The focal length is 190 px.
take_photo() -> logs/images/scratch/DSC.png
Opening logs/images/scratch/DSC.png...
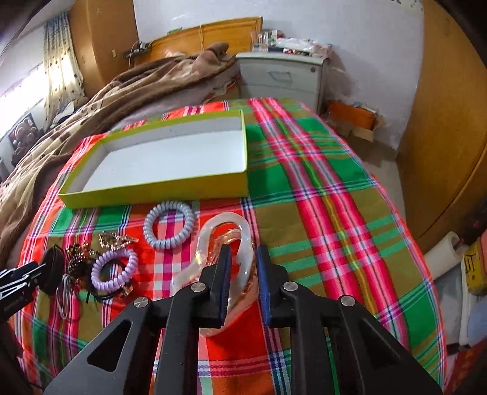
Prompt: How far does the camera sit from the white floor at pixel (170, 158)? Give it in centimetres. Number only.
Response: 24.1

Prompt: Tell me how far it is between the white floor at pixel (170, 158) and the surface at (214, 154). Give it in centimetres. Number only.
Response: 6.2

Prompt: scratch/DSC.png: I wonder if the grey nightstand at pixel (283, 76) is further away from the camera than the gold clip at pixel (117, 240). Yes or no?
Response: yes

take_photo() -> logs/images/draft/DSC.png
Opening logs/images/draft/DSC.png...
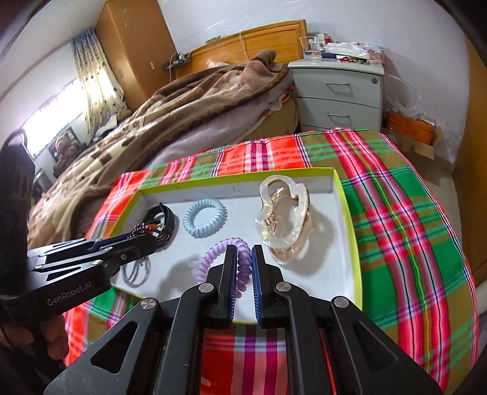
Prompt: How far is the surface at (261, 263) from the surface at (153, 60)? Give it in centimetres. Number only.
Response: 216.0

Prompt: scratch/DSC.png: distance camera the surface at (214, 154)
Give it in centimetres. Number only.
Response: 23.9

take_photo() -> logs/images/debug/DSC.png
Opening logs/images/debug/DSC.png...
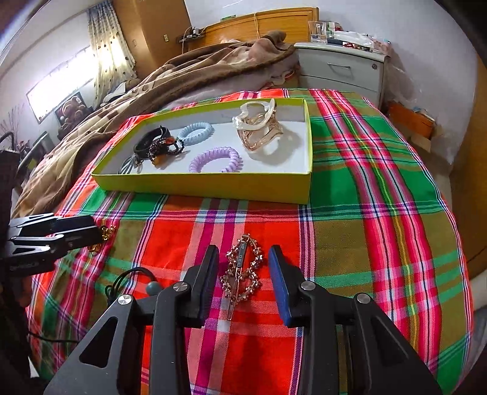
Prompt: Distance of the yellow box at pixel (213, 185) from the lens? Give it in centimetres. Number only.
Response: 15.2

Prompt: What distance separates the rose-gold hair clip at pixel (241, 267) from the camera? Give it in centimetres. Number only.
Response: 12.3

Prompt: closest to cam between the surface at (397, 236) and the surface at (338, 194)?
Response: surface at (397, 236)

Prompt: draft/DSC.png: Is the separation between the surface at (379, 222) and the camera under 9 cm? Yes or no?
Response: no

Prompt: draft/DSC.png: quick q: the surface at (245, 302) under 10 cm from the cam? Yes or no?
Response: no

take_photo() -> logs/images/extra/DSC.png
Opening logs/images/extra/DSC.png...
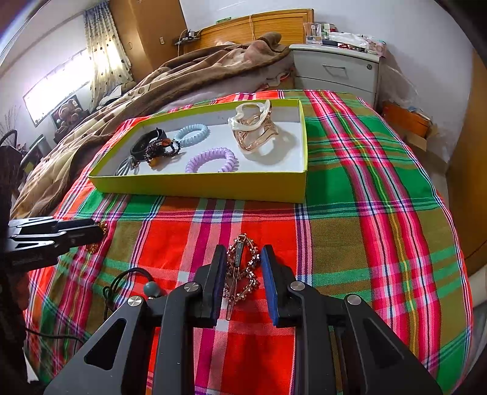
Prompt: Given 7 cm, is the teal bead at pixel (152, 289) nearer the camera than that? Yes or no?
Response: no

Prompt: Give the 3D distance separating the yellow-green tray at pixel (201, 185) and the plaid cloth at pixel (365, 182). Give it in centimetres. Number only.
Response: 14.9

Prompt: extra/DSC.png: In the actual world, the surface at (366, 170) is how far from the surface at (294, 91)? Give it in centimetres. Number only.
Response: 24.0

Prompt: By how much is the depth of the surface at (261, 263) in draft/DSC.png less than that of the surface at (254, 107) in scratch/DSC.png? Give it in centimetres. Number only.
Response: 24.3

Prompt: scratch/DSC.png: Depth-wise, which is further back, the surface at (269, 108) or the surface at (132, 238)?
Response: surface at (269, 108)

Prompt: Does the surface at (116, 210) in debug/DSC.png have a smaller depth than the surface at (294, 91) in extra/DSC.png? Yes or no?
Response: yes

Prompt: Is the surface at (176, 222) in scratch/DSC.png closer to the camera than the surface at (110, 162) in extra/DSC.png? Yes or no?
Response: yes

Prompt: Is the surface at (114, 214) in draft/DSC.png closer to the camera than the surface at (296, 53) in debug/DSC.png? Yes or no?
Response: yes

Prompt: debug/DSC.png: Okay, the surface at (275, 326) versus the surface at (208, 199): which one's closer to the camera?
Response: surface at (275, 326)

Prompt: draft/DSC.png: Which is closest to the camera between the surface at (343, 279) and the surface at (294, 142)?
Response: surface at (343, 279)

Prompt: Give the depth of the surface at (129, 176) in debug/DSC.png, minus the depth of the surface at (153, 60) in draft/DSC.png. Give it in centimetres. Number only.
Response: -116.9

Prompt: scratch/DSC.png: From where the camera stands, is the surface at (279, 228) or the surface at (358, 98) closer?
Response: surface at (279, 228)

